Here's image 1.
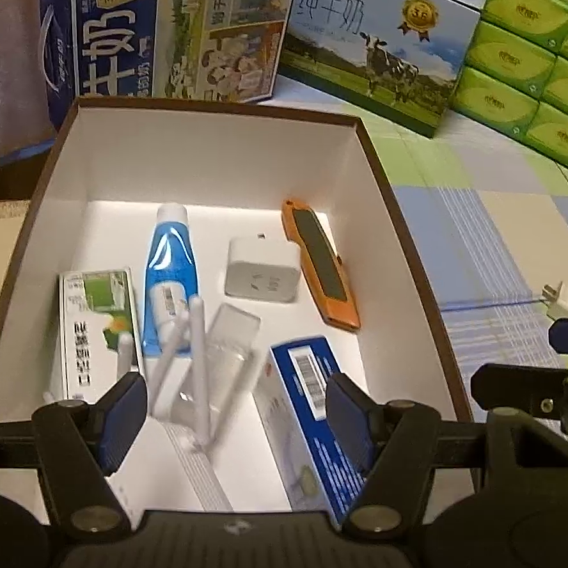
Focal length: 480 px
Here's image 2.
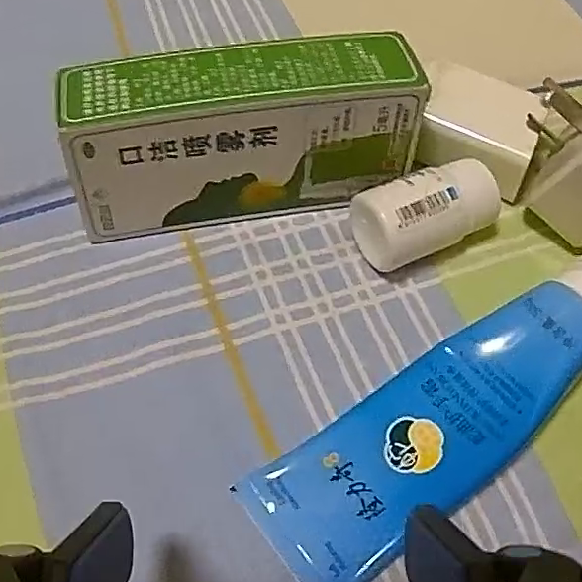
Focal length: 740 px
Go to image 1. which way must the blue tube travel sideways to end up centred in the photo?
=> Right.
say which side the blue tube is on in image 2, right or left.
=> Right.
